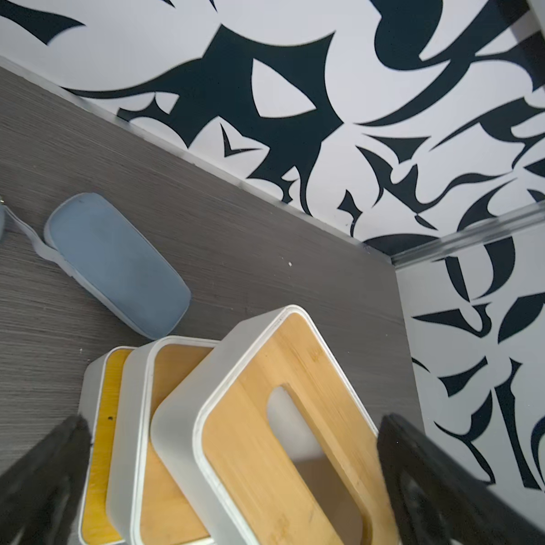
> With only the camera's flash as light, would the yellow strip receive more flash light than the blue-grey soft pouch?
yes
> With a depth crop keeping only points closer than some threshold, which of the blue-grey soft pouch or the yellow strip could be kept while the other is removed?
the yellow strip
> Is the gripper's left side, from the camera's view, the side facing the yellow strip?
yes
> When the yellow strip is dragged toward the photo's centre, which side of it trails, left or right?
left
